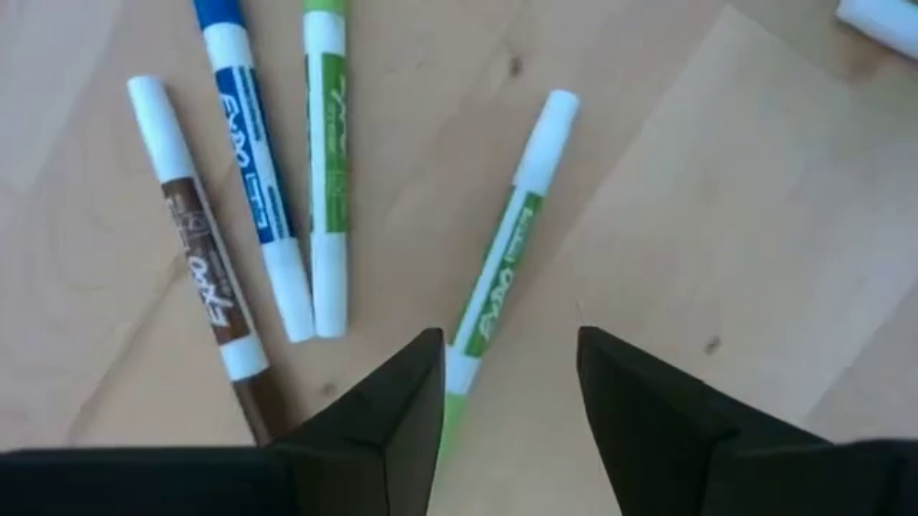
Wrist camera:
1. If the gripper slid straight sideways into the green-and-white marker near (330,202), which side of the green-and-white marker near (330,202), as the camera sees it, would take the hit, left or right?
Right.
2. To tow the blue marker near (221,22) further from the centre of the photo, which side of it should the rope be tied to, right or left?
Left.
